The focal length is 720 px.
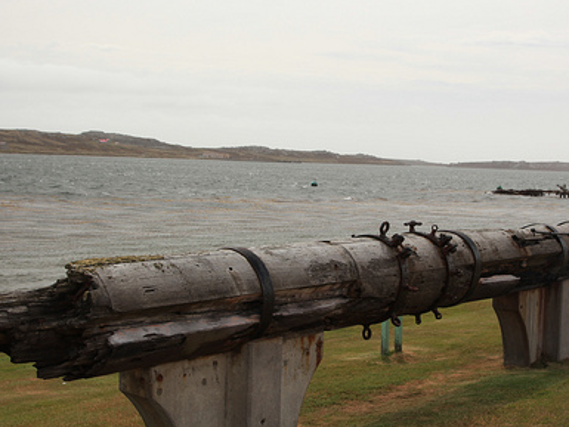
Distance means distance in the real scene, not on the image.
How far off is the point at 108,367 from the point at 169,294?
0.72 meters

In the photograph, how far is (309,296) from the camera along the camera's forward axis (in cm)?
687

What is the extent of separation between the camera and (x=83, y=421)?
8895 millimetres

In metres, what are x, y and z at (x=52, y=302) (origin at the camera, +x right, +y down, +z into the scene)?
(-1.74, 0.67, 5.63)

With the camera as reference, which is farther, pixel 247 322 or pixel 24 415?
pixel 24 415

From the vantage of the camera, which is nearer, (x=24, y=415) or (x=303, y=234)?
(x=24, y=415)

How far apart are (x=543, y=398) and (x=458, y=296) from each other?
159 cm

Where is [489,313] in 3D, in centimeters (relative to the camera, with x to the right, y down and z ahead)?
(474, 233, 1628)

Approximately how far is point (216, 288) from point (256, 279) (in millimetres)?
416

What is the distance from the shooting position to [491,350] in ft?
38.7

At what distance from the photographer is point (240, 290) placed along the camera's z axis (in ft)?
20.5

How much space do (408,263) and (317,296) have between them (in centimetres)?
137

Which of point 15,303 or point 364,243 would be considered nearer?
point 15,303

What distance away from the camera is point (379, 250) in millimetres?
7650

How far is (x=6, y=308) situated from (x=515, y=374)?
7105mm

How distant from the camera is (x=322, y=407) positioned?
349 inches

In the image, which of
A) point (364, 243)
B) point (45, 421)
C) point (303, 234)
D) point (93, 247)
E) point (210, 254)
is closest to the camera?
point (210, 254)

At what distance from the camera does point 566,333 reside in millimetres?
10661

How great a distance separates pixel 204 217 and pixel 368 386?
177 feet

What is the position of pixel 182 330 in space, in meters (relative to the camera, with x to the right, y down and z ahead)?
(-0.80, 0.93, 5.83)

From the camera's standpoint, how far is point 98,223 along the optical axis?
178 ft

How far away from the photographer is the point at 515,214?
7660cm

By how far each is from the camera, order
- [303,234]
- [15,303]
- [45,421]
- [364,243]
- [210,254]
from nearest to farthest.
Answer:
[15,303], [210,254], [364,243], [45,421], [303,234]
